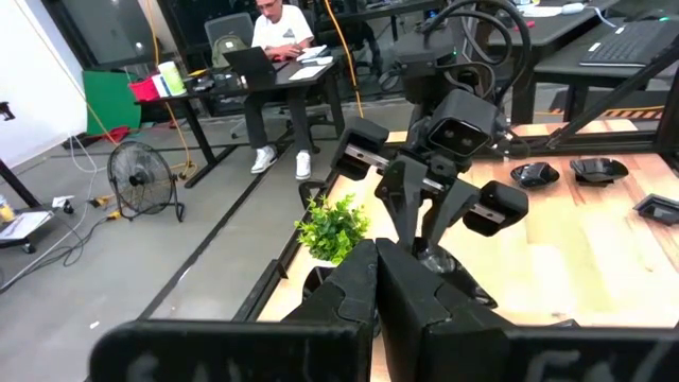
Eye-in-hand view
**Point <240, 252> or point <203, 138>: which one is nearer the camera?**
That's point <240, 252>.

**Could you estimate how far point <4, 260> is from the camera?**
Close to 2.16 m.

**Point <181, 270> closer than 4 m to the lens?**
yes

